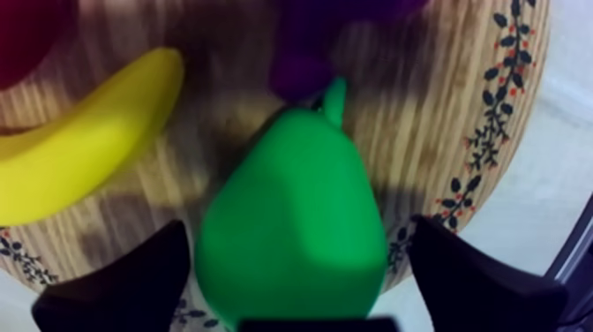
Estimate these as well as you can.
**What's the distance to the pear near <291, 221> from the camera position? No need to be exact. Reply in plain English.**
The camera is 104 mm from the pear near <291, 221>.

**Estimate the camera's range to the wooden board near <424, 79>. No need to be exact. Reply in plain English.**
Roughly 133 mm from the viewpoint.

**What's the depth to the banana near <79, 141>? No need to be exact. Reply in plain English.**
The banana near <79, 141> sits about 99 mm away.

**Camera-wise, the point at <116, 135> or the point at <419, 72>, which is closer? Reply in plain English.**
Looks like the point at <116, 135>.

